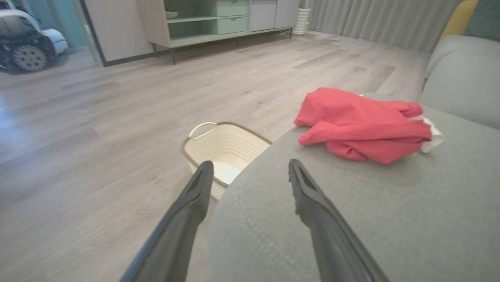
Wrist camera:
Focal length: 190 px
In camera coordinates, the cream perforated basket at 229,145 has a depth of 75 cm.
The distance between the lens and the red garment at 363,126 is 23 cm.
